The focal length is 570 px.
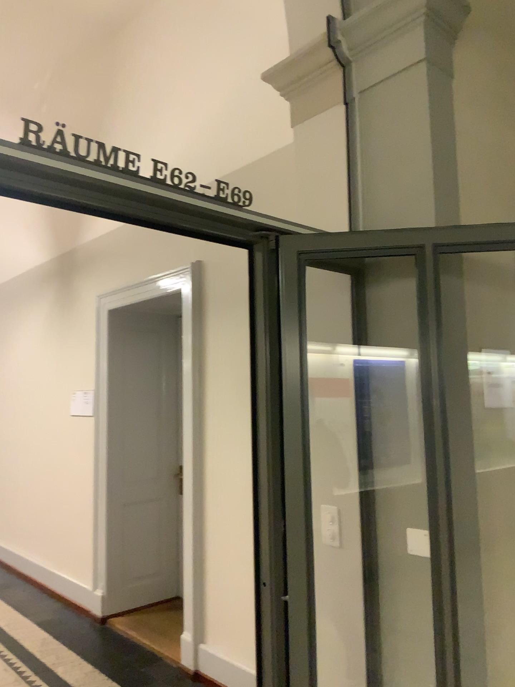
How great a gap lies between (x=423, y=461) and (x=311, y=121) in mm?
1410

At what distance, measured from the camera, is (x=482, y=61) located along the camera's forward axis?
2254 mm

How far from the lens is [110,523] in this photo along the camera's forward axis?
4.35 metres

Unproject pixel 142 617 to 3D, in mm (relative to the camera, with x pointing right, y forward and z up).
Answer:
(-856, 4270, -2105)

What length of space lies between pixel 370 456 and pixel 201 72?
2.91m

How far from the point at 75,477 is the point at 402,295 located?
3541 millimetres

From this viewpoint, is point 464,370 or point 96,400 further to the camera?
point 96,400

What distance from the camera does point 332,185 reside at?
7.15 ft

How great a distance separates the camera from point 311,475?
1981 millimetres

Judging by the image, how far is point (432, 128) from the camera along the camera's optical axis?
75.2 inches

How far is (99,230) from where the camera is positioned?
4.77m

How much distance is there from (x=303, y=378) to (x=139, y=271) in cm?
287

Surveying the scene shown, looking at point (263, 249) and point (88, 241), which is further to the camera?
point (88, 241)

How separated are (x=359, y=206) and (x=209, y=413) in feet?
5.81

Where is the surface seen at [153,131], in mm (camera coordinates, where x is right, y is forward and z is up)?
(-769, 4234, 1519)

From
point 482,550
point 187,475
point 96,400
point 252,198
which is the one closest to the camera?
point 482,550

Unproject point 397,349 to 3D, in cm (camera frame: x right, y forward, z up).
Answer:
(49, 198, -4)

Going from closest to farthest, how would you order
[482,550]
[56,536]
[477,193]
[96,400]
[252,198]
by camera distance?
[482,550], [477,193], [252,198], [96,400], [56,536]

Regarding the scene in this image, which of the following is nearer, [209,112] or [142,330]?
[209,112]

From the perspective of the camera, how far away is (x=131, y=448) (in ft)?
14.9

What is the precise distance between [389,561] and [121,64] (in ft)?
14.0

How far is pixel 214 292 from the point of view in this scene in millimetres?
3508

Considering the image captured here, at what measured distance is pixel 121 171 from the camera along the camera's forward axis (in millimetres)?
1419
